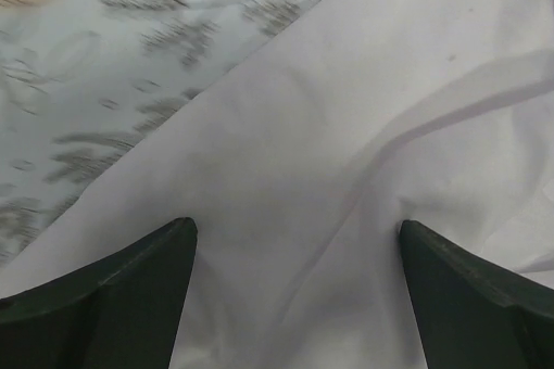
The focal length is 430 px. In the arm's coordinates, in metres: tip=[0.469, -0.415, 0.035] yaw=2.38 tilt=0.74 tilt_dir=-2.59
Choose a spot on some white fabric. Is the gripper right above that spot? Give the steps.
White fabric: pixel (464, 92)
Spot straight below the gripper: (294, 227)
Error right in the picture ≈ 0.064 m
Error up in the picture ≈ 0.047 m
Picture right, in the arm's axes = (cos(yaw), sin(yaw)) = (cos(2.38), sin(2.38)) = (-0.724, 0.690)
Picture up, in the arm's axes = (-sin(yaw), cos(yaw)) = (-0.690, -0.724)
Move = error right * picture right + error up * picture up = 0.064 * (-0.724, 0.690) + 0.047 * (-0.690, -0.724) = (-0.079, 0.010) m
Target = tip + move = (0.469, -0.415) + (-0.079, 0.010) = (0.390, -0.405) m
Length of the move = sqrt((-0.079)^2 + 0.010^2) = 0.080 m
Lined up (within 0.02 m)? 0.080 >= 0.02, so no
